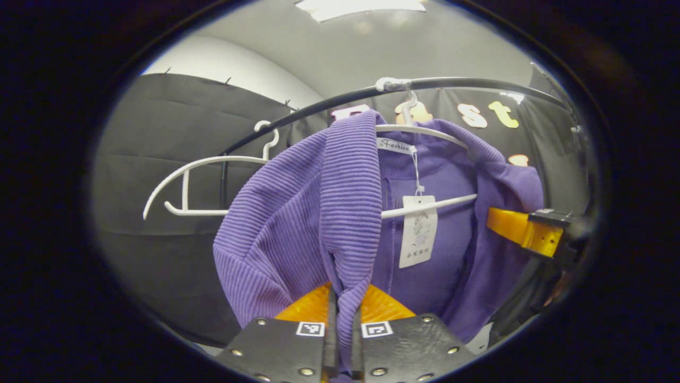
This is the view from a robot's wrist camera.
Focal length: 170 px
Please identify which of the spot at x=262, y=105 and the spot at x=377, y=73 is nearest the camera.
The spot at x=262, y=105
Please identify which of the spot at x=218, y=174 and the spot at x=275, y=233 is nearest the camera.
The spot at x=275, y=233
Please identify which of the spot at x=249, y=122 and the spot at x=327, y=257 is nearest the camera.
The spot at x=327, y=257
